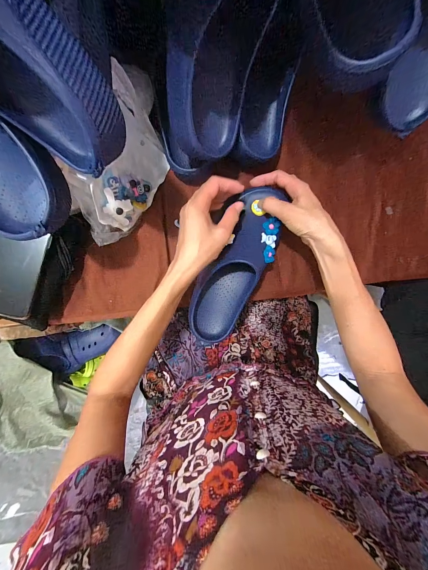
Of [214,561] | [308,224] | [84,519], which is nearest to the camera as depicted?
[214,561]

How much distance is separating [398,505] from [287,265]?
316 mm

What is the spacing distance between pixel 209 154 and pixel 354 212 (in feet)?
0.903

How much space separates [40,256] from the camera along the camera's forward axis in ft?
1.163

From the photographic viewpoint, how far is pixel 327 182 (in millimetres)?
412

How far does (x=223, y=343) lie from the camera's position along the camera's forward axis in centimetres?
46.8

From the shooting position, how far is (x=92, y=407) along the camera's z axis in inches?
11.86

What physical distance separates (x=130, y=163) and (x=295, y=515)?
41.9 centimetres

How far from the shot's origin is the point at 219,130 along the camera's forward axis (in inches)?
12.67

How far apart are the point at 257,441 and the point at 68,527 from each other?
6.68 inches

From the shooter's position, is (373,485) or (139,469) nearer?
(373,485)

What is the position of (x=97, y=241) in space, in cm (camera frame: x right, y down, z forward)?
(-18.5, -6.9, 37.7)

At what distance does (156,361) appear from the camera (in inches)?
19.07

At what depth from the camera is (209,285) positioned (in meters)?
0.402

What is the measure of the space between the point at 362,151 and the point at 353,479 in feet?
1.513

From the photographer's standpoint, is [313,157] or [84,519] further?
[313,157]

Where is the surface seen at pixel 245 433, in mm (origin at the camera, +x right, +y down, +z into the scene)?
(33, 152, 244)

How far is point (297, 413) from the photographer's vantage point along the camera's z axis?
0.270 meters

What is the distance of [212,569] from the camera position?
0.484ft

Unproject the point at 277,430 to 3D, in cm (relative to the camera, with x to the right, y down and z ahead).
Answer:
(6.6, 15.1, 24.8)

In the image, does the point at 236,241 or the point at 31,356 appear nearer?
the point at 236,241

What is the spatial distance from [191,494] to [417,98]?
0.531 m

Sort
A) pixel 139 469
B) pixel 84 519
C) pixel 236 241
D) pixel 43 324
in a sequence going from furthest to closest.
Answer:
pixel 43 324 > pixel 236 241 > pixel 139 469 > pixel 84 519
